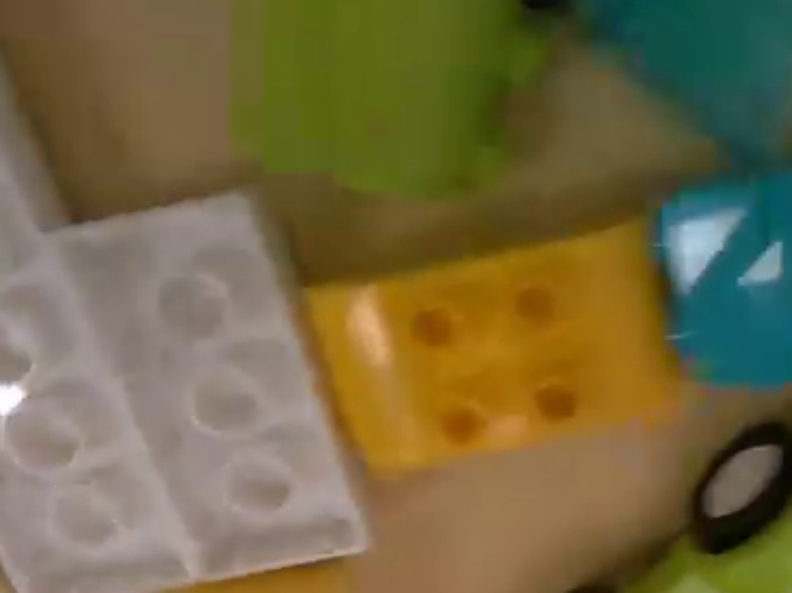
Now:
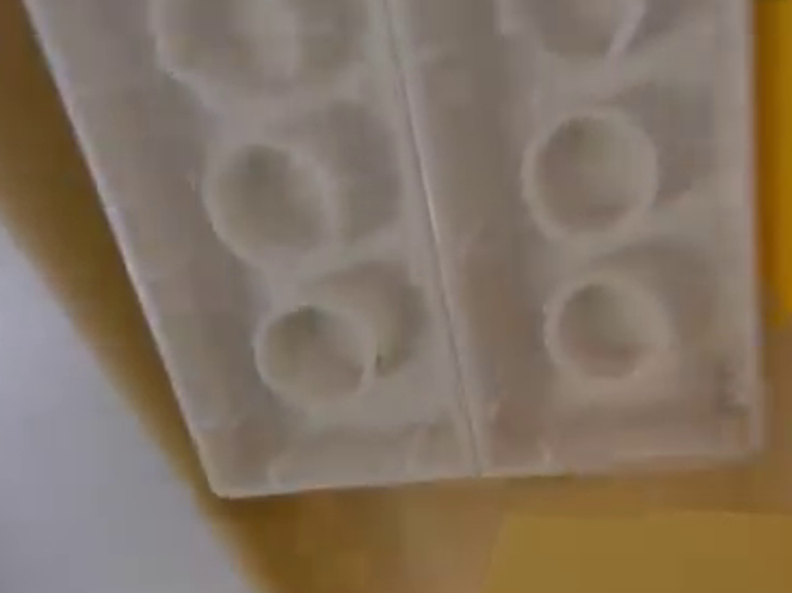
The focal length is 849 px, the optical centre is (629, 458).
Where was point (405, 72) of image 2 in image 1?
[103, 357]
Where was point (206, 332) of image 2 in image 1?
[10, 515]
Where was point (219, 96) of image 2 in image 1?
out of view
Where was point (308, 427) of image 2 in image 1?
[84, 566]
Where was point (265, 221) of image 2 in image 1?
[36, 447]
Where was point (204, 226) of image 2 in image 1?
out of view
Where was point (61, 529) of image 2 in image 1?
out of view
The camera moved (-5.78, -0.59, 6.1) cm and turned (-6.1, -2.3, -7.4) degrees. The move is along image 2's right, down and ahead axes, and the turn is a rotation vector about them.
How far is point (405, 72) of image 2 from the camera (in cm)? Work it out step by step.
In image 1: (103, 357)
Lens distortion: small
Without the rotation = (103, 357) rotated by (6.1, 2.3, 7.4) degrees = (161, 202)
Disparity in x = 161 - 405 = -244 px
Pixels from centre = 161 - 629 = -468 px
Depth = (focal length * move right - pixels from centre * move ahead) / disparity = (849 * (-5.78) - (-468) * 6.1) / (-244) = (-4907.22 - (-2854.8)) / (-244) = -2052.42 / (-244) = 8.4 cm
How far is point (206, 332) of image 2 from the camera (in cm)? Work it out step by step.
In image 1: (10, 515)
Lens distortion: too large to triangulate
Depth ≈ 9.5 cm
